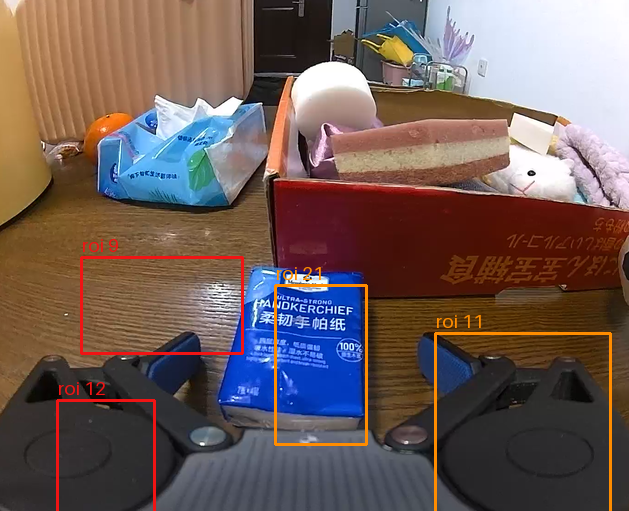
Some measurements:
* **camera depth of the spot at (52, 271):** 19.1 centimetres.
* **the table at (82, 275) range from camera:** 19.0 centimetres.
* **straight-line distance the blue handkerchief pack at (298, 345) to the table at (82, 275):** 16.0 centimetres.
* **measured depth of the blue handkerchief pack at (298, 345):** 13.0 centimetres.
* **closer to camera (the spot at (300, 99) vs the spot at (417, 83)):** The spot at (300, 99).
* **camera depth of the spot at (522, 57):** 106.6 centimetres.
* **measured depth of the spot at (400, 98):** 32.5 centimetres.
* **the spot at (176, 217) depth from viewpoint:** 24.1 centimetres.
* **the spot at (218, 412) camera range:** 13.3 centimetres.
